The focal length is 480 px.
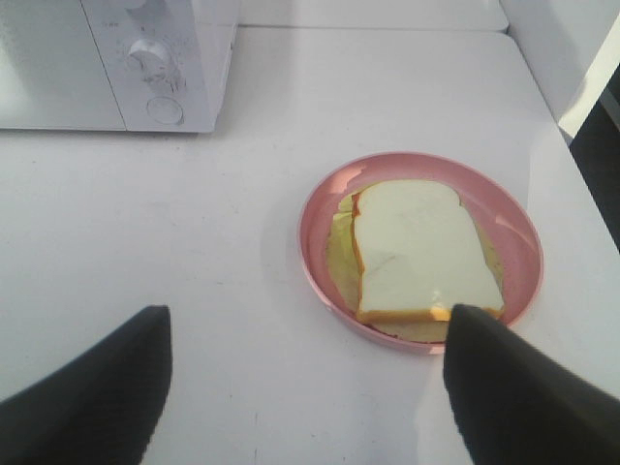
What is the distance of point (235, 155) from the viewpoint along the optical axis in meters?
0.524

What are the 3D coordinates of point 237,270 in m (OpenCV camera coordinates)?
(-0.064, 0.051, 0.429)

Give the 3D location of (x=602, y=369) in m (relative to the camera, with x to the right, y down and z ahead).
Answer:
(0.226, 0.121, 0.378)

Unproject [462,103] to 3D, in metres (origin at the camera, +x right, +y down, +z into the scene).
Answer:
(0.185, -0.134, 0.589)

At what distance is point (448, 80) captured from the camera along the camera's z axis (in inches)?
24.28

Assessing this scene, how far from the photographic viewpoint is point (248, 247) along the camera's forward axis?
445mm

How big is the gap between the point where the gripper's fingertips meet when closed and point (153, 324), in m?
0.038

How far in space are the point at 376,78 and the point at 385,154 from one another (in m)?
0.174

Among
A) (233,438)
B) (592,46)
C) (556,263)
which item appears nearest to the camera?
(233,438)

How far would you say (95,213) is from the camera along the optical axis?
0.469 metres

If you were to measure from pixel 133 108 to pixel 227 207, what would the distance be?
142 mm

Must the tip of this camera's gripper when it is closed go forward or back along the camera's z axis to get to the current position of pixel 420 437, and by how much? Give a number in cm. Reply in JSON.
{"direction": "forward", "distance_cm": 22.3}

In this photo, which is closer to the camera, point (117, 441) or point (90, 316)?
point (117, 441)

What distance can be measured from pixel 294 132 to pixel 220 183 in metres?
0.110

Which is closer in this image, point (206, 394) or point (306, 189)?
point (206, 394)

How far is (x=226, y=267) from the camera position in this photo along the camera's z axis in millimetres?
431

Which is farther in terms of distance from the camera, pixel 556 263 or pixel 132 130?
pixel 132 130

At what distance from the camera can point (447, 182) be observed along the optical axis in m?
0.481

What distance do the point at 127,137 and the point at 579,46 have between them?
1.659 feet

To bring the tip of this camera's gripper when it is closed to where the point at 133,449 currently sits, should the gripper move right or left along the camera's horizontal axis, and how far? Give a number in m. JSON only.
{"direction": "left", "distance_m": 0.035}

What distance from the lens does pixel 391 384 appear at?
36.7cm

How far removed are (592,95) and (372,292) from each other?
36.7cm

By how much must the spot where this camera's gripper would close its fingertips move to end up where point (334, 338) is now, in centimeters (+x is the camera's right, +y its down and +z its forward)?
(2.0, 6.9, 26.9)

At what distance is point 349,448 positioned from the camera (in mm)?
339

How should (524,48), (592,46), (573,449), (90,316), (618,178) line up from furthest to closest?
(618,178), (524,48), (592,46), (90,316), (573,449)

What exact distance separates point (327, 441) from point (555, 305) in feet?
0.733

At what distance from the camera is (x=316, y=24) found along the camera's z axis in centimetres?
69.0
